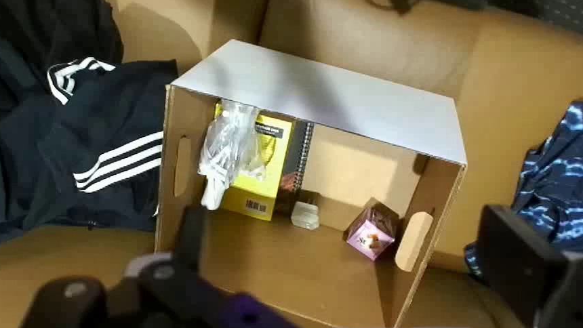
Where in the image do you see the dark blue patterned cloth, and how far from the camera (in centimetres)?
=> (566, 190), 87 cm
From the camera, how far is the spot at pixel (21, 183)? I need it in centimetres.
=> Roughly 74 cm.
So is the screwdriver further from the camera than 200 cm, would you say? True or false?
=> I can't answer that: there isn't a screwdriver in the photo.
